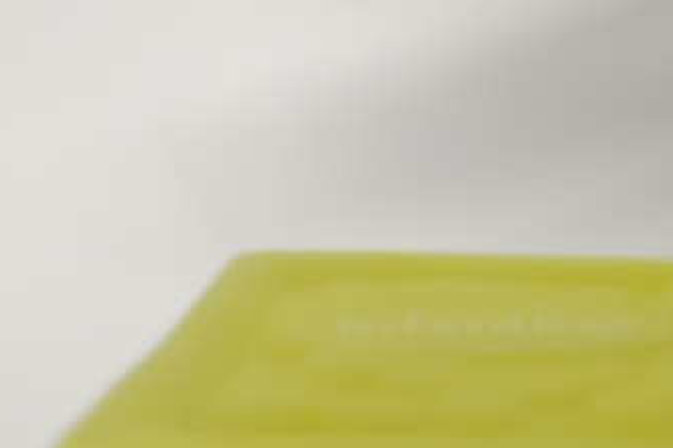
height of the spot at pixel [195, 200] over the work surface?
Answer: About 0 millimetres
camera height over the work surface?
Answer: About 305 millimetres
